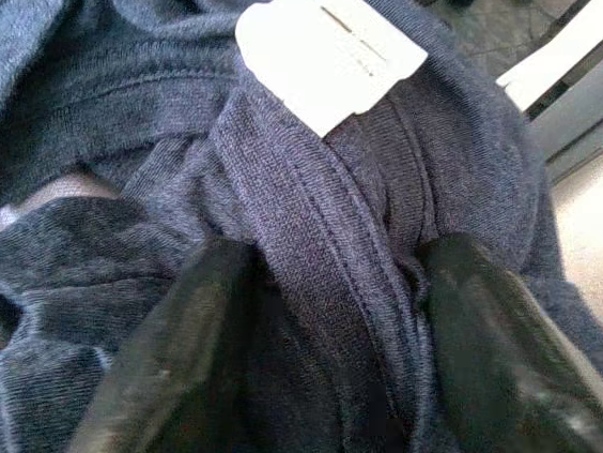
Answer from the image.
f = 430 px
The 3D distance between the spot at <157, 272> and the white label at <327, 55> comes to 0.06 metres.
The Euclidean distance from the spot at <73, 135> to the spot at <396, 112> measures 0.07 metres.
The estimated distance from the spot at <179, 386> to the spot at <238, 138> is 0.05 metres.
The vector from the spot at <48, 112> to the spot at <134, 230> has a length of 0.04 metres.
